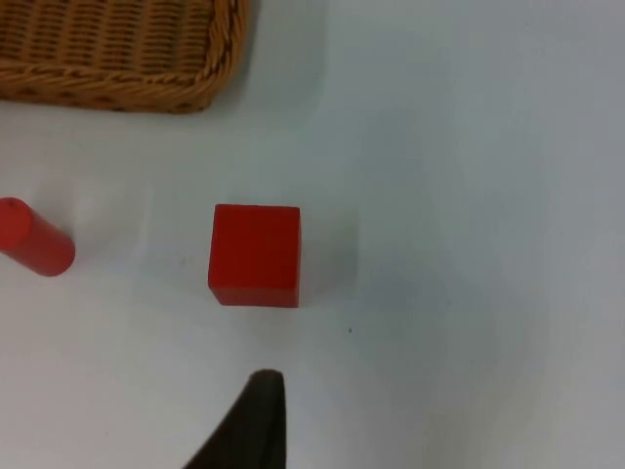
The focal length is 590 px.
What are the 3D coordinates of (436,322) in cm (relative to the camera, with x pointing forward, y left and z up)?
(36.2, -7.6, -4.3)

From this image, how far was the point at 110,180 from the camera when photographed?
39.2 cm

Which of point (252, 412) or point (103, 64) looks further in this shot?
point (103, 64)

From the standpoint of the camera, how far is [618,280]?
0.371 m

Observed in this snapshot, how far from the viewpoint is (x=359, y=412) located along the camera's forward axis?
1.133ft

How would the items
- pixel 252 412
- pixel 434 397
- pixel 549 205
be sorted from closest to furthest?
pixel 252 412
pixel 434 397
pixel 549 205

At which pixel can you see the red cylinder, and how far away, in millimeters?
[33,245], 327 millimeters

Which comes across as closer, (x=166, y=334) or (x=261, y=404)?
(x=261, y=404)

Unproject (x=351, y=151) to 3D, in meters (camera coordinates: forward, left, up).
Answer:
(0.399, -0.027, 0.067)

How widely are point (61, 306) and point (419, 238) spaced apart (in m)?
0.226

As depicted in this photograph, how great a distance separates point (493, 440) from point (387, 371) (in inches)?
2.75

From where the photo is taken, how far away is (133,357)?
0.356 meters

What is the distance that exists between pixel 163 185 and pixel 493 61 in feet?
0.803

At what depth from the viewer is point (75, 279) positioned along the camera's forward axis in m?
0.371

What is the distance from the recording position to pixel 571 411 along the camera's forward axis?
13.63 inches

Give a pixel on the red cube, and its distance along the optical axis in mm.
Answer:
(256, 254), 322 mm

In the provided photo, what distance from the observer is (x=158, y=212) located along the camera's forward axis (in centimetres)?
38.5

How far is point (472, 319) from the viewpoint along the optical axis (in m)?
0.363

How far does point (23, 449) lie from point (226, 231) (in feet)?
0.555
